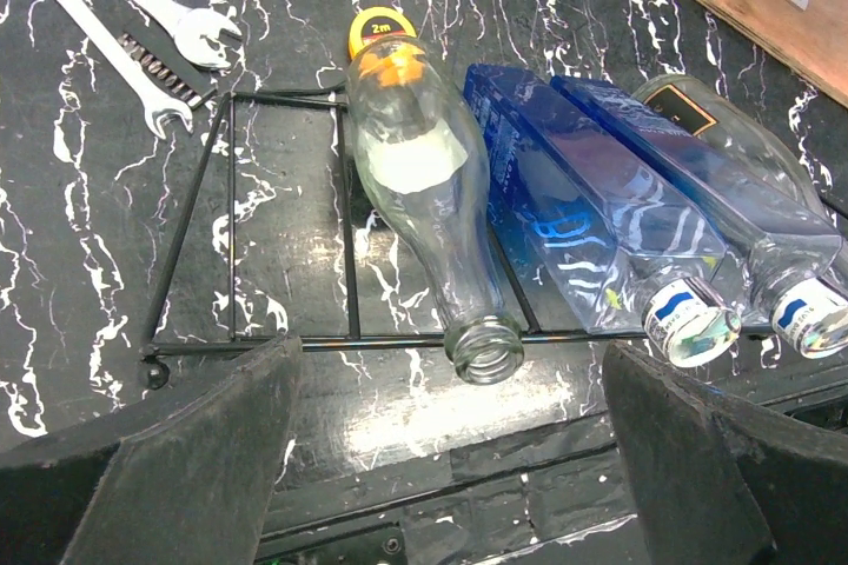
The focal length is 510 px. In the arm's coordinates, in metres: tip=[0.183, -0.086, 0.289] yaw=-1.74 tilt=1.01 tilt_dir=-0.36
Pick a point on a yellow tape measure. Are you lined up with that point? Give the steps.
Yellow tape measure: pixel (378, 22)
Spot straight below the gripper: (355, 343)
Gap right in the picture ≈ 0.010 m
Gap up in the picture ≈ 0.264 m
Picture right, in the arm's axes = (cos(yaw), sin(yaw)) = (cos(-1.74), sin(-1.74)) = (-0.168, -0.986)
Picture up, in the arm's axes = (-sin(yaw), cos(yaw)) = (0.986, -0.168)
Move = gap right × picture right + gap up × picture up = 0.010 × (-0.168, -0.986) + 0.264 × (0.986, -0.168) = (0.259, -0.054) m
Goal = tip + move = (0.183, -0.086) + (0.259, -0.054) = (0.442, -0.140) m
Length of the move = √(0.259² + (-0.054)²) = 0.265 m
Lined up (within 0.02 m)? 0.265 ≥ 0.02, so no
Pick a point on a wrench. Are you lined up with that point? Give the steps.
Wrench: pixel (164, 106)
Spot straight below the gripper: (355, 343)
Gap right in the picture ≈ -0.149 m
Gap up in the picture ≈ 0.178 m
Picture right, in the arm's axes = (cos(yaw), sin(yaw)) = (cos(-1.74), sin(-1.74)) = (-0.168, -0.986)
Picture up, in the arm's axes = (-sin(yaw), cos(yaw)) = (0.986, -0.168)
Move = gap right × picture right + gap up × picture up = -0.149 × (-0.168, -0.986) + 0.178 × (0.986, -0.168) = (0.201, 0.117) m
Goal = tip + move = (0.183, -0.086) + (0.201, 0.117) = (0.384, 0.031) m
Length of the move = √(0.201² + 0.117²) = 0.233 m
Lined up (within 0.02 m)? 0.233 ≥ 0.02, so no
